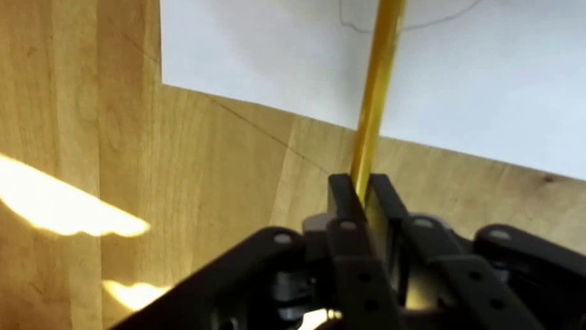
Depth reading at pixel column 306, row 139? Report lengths in cm. Use a full sentence.
Pixel column 306, row 139 sits 21.3 cm from the camera.
Give me the range from the camera to pixel column 556, row 248. Report lengths in cm. Use a full sentence.
Along the camera's viewing axis, pixel column 556, row 248 is 11.9 cm out.
From this vantage point, how far off is pixel column 203, row 214? Report lengths in cm. Use a full sentence.
Pixel column 203, row 214 sits 26.1 cm from the camera.
How far off is pixel column 556, row 248 from pixel column 203, row 214? Report lengths in cm. Use a full sentence.
A straight line from pixel column 203, row 214 to pixel column 556, row 248 would be 18.3 cm long.
Where along the depth axis is pixel column 579, row 325, counting from the camera? Report lengths in cm. Use a full sentence.
From the lens, pixel column 579, row 325 is about 10.5 cm away.
